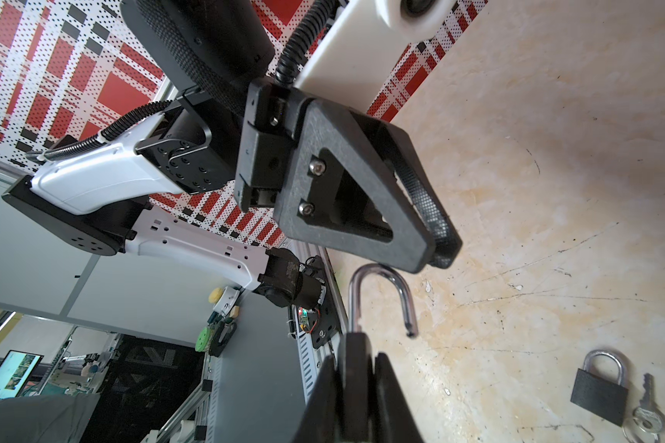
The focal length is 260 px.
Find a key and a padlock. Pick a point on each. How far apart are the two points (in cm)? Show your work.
Key: at (647, 417), depth ≈ 20.0 cm
Padlock: at (599, 395), depth ≈ 21.6 cm
Offset across the image ≈ 2.4 cm
Depth offset = 21.6 - 20.0 = 1.6 cm
Total distance = sqrt(offset across the image^2 + depth offset^2) = sqrt(2.4^2 + 1.6^2) = 2.9 cm
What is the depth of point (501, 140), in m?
0.404
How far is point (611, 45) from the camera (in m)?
0.345
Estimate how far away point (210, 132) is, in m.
0.202
